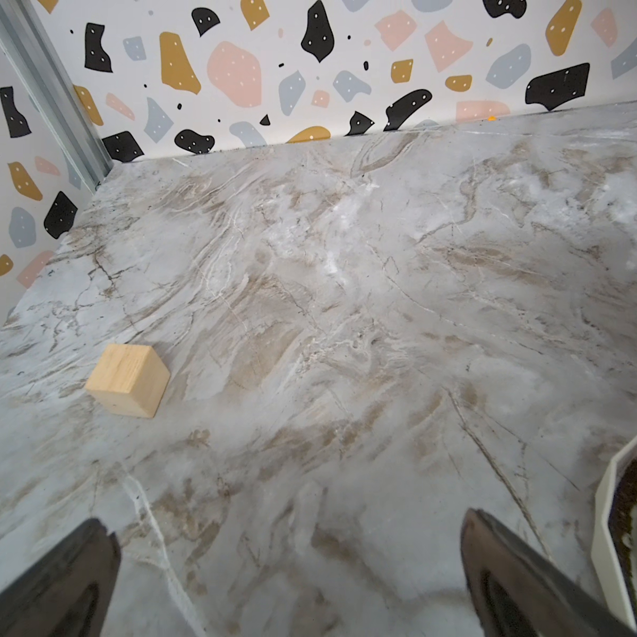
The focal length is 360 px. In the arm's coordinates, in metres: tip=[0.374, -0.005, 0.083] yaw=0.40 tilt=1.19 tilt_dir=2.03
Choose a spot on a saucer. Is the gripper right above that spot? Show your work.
Saucer: at (611, 495)
Spot straight below the gripper: (313, 582)
Gap right in the image ≈ 0.121 m
Gap up in the image ≈ 0.023 m
Image right, in the arm's axes = (cos(yaw), sin(yaw)) = (cos(0.40), sin(0.40)) = (0.921, 0.389)
Image up, in the arm's axes = (-sin(yaw), cos(yaw)) = (-0.389, 0.921)
Move = gap right · image right + gap up · image up = 0.121 · (0.921, 0.389) + 0.023 · (-0.389, 0.921) = (0.102, 0.068) m
Target = tip + move = (0.374, -0.005) + (0.102, 0.068) = (0.476, 0.063) m
Length of the move = √(0.102² + 0.068²) = 0.123 m
Lined up (within 0.02 m)? 0.123 ≥ 0.02, so no
